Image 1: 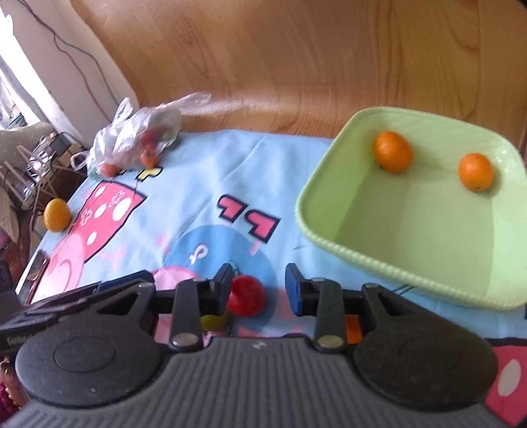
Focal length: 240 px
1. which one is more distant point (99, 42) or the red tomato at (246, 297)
point (99, 42)
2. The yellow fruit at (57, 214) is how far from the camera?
35.5 cm
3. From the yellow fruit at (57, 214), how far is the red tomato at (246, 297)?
42.7 cm
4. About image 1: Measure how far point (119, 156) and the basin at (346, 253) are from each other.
40.7 cm
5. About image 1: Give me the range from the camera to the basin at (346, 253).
12.9 cm
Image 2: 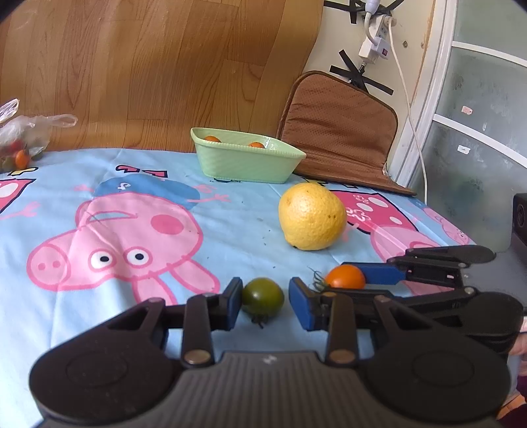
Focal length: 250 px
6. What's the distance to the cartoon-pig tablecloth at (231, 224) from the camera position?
24.3 cm
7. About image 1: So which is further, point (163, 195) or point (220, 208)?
point (163, 195)
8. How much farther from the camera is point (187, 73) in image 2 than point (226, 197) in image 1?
12.6 cm
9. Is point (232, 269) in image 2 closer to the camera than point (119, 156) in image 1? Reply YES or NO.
YES
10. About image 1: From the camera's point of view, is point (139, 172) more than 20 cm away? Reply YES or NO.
YES
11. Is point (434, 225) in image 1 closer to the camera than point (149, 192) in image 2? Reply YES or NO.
YES
